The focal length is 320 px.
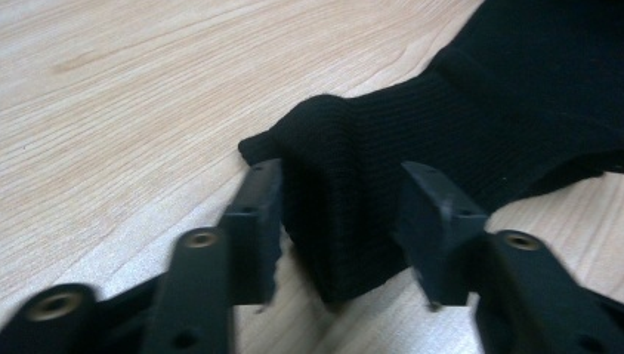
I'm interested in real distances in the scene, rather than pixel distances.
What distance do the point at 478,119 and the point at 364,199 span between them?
0.243 ft

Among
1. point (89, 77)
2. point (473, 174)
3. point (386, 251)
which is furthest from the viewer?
point (89, 77)

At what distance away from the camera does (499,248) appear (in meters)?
0.066

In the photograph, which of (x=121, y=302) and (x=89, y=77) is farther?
(x=89, y=77)

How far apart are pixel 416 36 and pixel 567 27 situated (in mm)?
89

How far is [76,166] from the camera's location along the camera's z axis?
5.12 inches

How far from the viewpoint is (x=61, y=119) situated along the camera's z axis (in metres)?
0.141

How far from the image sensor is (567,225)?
129 millimetres

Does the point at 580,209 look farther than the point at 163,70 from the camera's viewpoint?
No

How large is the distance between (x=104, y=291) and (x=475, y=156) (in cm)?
14.3

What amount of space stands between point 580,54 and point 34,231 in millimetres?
269

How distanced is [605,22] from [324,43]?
16.6 centimetres

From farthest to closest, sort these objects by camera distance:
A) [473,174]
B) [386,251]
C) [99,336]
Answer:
1. [473,174]
2. [386,251]
3. [99,336]

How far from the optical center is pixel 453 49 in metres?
0.167

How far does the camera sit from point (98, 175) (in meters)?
0.129

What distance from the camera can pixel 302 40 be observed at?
174 mm

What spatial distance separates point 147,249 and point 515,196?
0.136 m

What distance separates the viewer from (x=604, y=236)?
128 millimetres

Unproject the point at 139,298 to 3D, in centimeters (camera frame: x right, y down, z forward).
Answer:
(-3.3, 2.3, 6.1)

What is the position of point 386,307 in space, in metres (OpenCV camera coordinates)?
(0.026, 0.045, 0.111)

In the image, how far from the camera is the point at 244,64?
6.42 inches

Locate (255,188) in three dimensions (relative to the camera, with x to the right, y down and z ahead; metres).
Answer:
(-0.014, 0.003, 0.082)

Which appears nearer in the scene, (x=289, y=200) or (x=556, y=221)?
(x=289, y=200)
